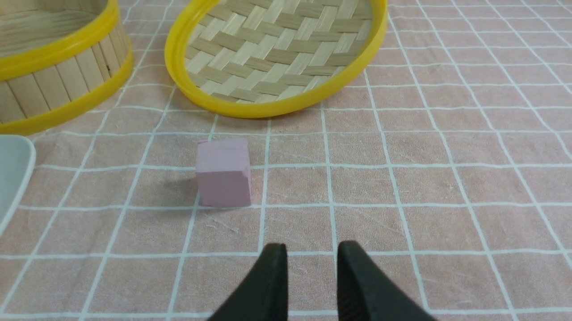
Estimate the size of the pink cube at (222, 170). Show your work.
True span ≈ 4.7 cm
Edges: (221, 140), (225, 207)
Span in pixels = √((225 - 221)² + (207 - 140)²) = 67 px
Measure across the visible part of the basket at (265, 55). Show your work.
True span ≈ 20.3 cm
Edges: (165, 59), (372, 59)
Span in pixels = 372 - 165 = 207 px
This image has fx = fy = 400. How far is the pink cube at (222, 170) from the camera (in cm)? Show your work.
Distance from the camera = focal length × true span / span in pixels = 400 × 4.7 / 67 = 28.1 cm
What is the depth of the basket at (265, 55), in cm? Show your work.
Distance from the camera = focal length × true span / span in pixels = 400 × 20.3 / 207 = 39.2 cm
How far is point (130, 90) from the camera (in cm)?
39.5
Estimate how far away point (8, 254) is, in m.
0.26
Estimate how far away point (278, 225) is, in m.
0.27
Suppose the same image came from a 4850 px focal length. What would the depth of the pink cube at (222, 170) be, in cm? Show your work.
Distance from the camera = focal length × true span / span in pixels = 4850 × 4.7 / 67 = 340.2 cm
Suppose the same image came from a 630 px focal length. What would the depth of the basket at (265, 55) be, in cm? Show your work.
Distance from the camera = focal length × true span / span in pixels = 630 × 20.3 / 207 = 61.8 cm
